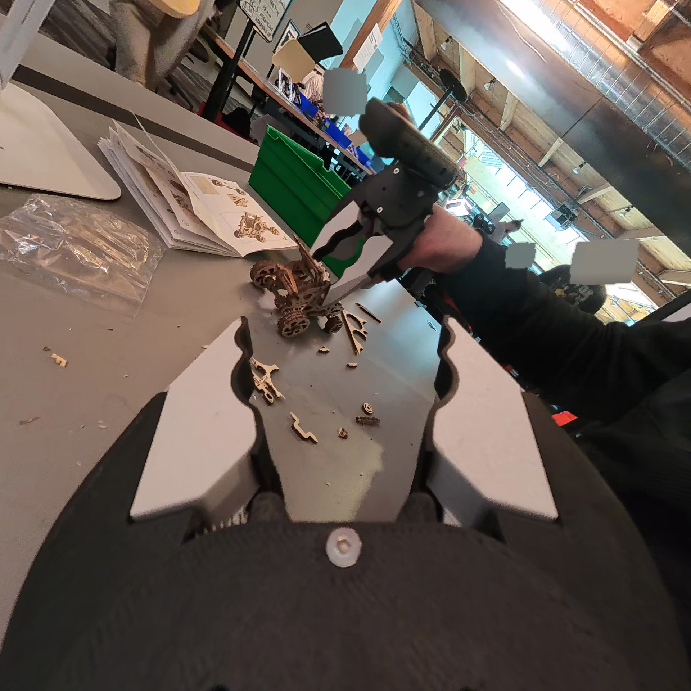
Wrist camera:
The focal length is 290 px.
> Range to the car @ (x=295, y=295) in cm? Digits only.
29.9
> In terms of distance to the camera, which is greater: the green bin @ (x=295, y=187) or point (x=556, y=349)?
green bin @ (x=295, y=187)
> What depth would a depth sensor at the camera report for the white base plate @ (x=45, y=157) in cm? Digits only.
24.7
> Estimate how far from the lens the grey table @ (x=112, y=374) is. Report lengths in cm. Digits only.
17.3
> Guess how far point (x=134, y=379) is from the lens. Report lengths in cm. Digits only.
17.9
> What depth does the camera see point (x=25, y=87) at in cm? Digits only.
29.9
